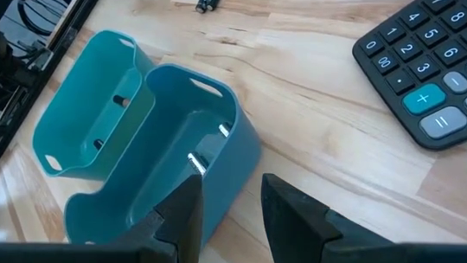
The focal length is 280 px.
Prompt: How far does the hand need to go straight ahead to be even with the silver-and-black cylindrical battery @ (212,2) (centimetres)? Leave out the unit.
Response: 34.9

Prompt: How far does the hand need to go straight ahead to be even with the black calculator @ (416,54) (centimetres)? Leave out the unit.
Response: 12.6

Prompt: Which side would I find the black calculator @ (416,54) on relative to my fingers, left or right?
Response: right

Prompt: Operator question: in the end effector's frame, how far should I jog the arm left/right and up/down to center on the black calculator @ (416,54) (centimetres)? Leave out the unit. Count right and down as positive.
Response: (15.2, -4.3)

